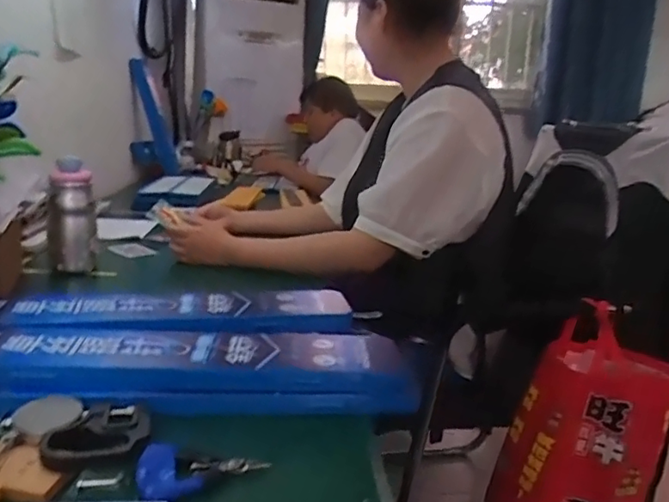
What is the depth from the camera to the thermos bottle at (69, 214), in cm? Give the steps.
Opposite edges: (72, 156), (72, 273)
Physical size across the view ≈ 19.5 cm
Size in pixels = 273 - 156 = 117 px
Focal length ≈ 560 px
Distance from the camera = focal length × physical size / size in pixels = 560 × 19.5 / 117 = 93.3 cm
